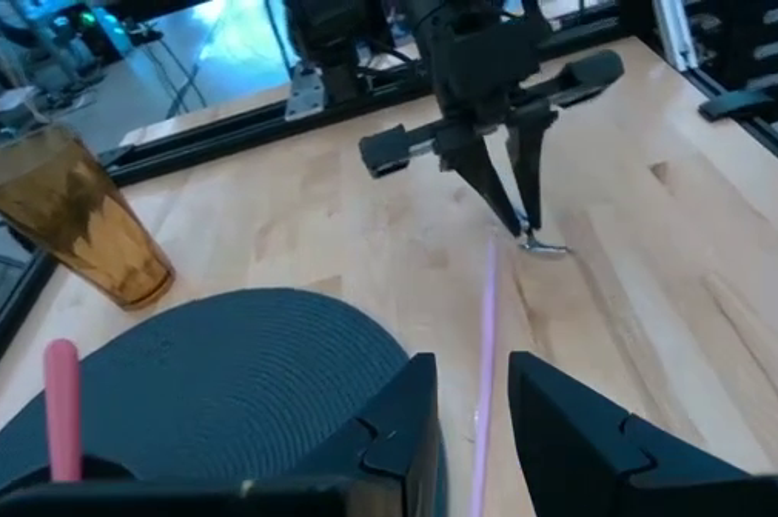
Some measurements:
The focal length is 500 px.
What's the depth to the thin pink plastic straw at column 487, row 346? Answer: The camera sees the thin pink plastic straw at column 487, row 346 at a depth of 348 mm.
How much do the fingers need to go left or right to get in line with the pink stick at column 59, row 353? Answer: The lateral move that lines the hand up with the pink stick at column 59, row 353 is 213 mm left.
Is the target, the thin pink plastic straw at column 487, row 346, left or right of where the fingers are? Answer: Aligning the TCP with the thin pink plastic straw at column 487, row 346 requires a shift to the right.
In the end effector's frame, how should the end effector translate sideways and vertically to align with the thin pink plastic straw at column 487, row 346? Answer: The alignment correction needed for the thin pink plastic straw at column 487, row 346 in the end effector's frame is 35 mm right and 106 mm down.
